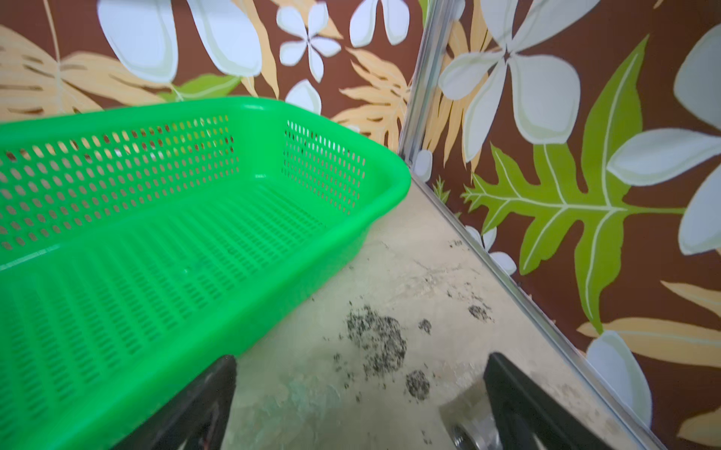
In the comparison between the surface at (86, 294) and the surface at (586, 56), the closer to the camera is the surface at (86, 294).
Checking the surface at (445, 408) against the surface at (418, 287), the one with less depth is the surface at (445, 408).
The surface at (442, 85) sits 46 cm from the camera.
From the viewpoint of this photo, the surface at (374, 256) is 28 cm away.
The distance from the camera to the surface at (467, 279) comes out to 28 cm.
As the crow flies, the surface at (467, 279) to the surface at (442, 85) is 34 cm.
The surface at (374, 256) lies at a distance from the surface at (445, 408) of about 14 cm.
